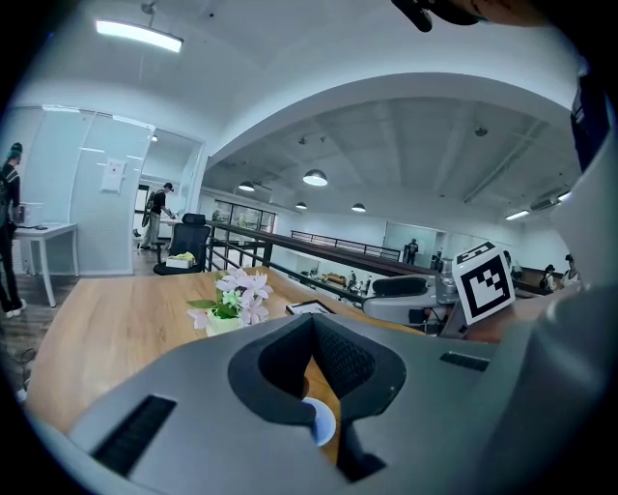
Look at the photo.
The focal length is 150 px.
The actual distance between the spot at pixel (443,207) and the spot at pixel (399,207) is close to 1.71 m.
In the real scene, the spot at pixel (345,148) and the spot at pixel (212,193) are separated by 4.75 m, point to point.
A string stretched from the spot at pixel (363,164) to the spot at pixel (280,159) would measure 2.64 m.
In this image, the depth of the spot at pixel (212,193) is roughly 4.67 m.
The spot at pixel (443,207) is at a depth of 4.15 m.
The spot at pixel (240,232) appears at a camera distance of 1.41 m.
